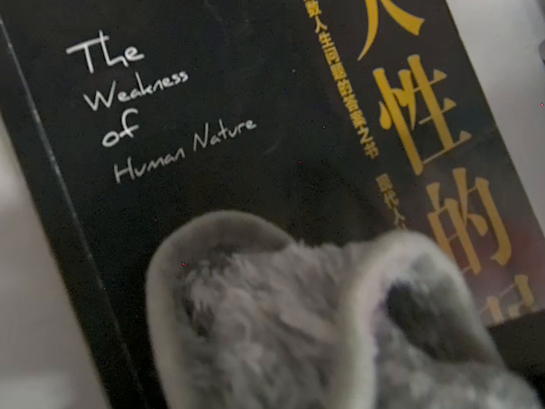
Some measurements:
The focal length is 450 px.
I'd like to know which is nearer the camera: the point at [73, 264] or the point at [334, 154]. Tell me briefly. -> The point at [73, 264] is closer.
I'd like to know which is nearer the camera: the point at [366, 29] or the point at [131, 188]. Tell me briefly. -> The point at [131, 188] is closer.
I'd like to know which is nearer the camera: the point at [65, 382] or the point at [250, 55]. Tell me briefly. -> The point at [65, 382] is closer.
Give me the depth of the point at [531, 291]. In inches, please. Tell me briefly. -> It's about 7.3 in away.
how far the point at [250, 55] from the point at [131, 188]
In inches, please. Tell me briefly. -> Roughly 2.1 in.
